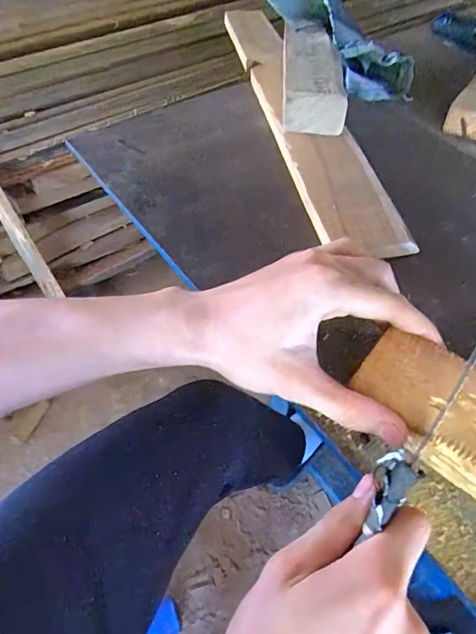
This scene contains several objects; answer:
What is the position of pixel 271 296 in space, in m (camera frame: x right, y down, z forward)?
(0.018, -0.011, 0.242)

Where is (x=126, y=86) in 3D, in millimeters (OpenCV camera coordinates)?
(-324, -672, 1279)

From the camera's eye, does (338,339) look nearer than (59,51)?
Yes

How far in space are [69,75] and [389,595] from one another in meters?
1.406

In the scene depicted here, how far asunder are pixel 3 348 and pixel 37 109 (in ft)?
3.872

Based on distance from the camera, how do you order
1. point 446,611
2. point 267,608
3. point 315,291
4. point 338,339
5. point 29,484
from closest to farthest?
point 267,608 → point 315,291 → point 338,339 → point 29,484 → point 446,611

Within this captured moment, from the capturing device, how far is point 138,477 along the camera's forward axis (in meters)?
0.441

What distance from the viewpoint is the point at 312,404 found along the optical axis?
231 mm

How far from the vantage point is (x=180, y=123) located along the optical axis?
1.587ft

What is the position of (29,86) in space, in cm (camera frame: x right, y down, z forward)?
(-56.2, -62.3, 118.3)

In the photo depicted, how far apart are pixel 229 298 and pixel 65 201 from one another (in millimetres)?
1126

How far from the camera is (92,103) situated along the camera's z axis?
120.7 cm

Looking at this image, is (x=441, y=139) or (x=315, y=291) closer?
(x=315, y=291)

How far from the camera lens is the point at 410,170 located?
18.87 inches

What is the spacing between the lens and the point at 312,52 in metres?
0.467

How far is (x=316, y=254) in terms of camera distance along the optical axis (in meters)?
0.251

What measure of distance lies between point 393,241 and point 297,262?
133mm

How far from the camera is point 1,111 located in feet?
3.965

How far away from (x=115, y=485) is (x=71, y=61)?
1184 mm

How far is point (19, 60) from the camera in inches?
44.21

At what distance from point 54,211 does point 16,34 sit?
0.507 m

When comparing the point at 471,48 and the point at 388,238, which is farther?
the point at 471,48

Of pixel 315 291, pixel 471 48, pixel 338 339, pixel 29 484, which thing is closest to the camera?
pixel 315 291
